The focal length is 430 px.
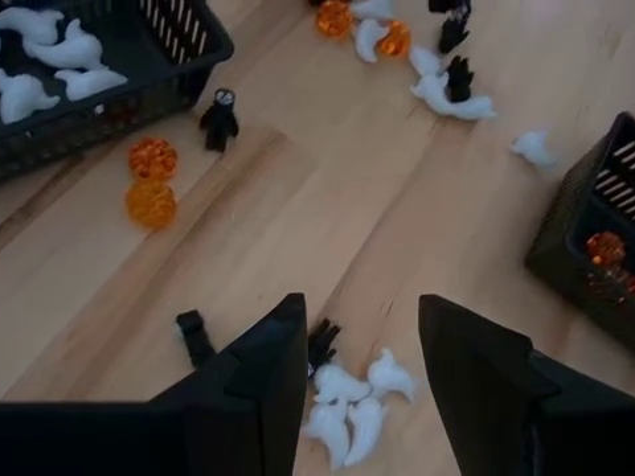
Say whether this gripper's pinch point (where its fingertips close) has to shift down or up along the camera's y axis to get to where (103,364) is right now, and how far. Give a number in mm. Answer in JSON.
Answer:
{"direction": "down", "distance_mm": 36}

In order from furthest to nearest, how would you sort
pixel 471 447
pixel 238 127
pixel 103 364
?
pixel 238 127 > pixel 103 364 > pixel 471 447

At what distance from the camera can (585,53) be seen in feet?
1.126

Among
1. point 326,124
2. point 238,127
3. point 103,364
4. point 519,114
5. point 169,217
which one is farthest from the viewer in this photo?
point 519,114

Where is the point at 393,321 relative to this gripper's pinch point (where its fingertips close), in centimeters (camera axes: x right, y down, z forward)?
(2.8, 2.6, 12.4)

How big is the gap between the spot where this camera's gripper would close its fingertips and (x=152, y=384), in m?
0.132

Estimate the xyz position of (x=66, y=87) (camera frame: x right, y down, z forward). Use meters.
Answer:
(-0.124, -0.074, 0.215)

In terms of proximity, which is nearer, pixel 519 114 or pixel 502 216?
pixel 502 216

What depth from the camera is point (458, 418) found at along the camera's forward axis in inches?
3.23

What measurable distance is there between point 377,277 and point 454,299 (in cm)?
4.9

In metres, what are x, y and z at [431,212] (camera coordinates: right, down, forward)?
(0.070, -0.016, 0.260)

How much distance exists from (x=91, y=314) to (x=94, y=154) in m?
0.081

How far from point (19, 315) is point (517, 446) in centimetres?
20.4

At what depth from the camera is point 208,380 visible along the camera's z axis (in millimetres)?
63

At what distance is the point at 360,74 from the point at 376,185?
3.08 inches

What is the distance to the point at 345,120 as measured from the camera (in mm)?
263

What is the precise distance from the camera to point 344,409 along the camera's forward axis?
8.04 inches

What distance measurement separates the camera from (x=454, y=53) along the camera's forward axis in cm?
30.4

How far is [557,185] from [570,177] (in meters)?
0.017

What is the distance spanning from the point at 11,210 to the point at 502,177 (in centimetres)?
27.8

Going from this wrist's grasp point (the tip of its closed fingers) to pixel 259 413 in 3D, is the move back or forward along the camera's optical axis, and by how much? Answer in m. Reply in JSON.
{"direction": "back", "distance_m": 0.051}

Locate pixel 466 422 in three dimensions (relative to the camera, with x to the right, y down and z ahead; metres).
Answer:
(0.028, 0.035, 0.079)

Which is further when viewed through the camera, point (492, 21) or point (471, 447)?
point (492, 21)

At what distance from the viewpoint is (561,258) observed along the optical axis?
22.9 cm

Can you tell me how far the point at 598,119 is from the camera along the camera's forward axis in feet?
1.062

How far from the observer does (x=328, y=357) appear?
0.212 meters

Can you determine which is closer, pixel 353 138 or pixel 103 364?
pixel 103 364
